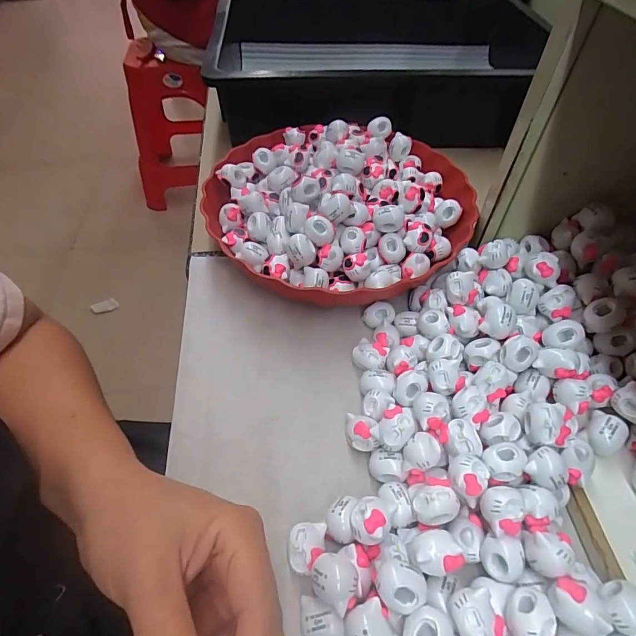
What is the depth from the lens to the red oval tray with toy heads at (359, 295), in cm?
38.2
